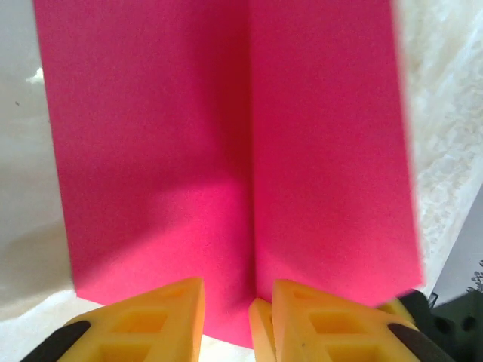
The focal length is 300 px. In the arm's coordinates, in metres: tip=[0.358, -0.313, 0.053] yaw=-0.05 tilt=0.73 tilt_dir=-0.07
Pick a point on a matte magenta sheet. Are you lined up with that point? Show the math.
Matte magenta sheet: pixel (161, 86)
Spot straight below the gripper: (188, 247)
Offset right in the picture ≈ -0.003 m
Offset up in the picture ≈ 0.059 m
Picture right, in the arm's axes = (cos(yaw), sin(yaw)) = (cos(-0.05), sin(-0.05)) = (0.999, -0.050)
Picture up, in the arm's axes = (-sin(yaw), cos(yaw)) = (0.050, 0.999)
Move = offset right × picture right + offset up × picture up = -0.003 × (0.999, -0.050) + 0.059 × (0.050, 0.999) = (0.000, 0.059) m
Goal = tip + move = (0.358, -0.313) + (0.000, 0.059) = (0.358, -0.254) m
Distance to move = √(0.000² + 0.059²) = 0.059 m
Lined up (within 0.02 m)? 0.059 ≥ 0.02, so no
